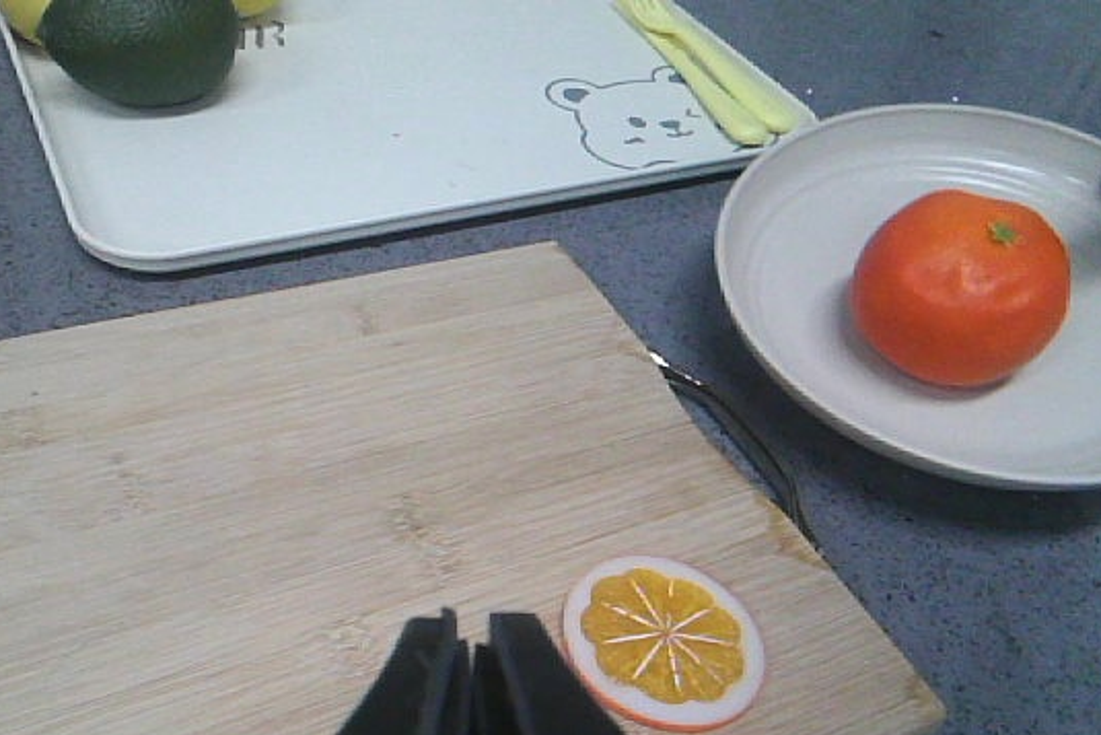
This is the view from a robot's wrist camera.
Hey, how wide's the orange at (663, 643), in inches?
Just about 2.3 in.
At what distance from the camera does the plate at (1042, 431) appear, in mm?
Roughly 393 mm from the viewpoint.
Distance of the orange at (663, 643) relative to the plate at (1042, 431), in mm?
My estimate is 205 mm.
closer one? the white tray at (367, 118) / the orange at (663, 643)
The orange is closer to the camera.
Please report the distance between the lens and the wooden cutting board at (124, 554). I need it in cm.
It's roughly 29.6 cm from the lens.
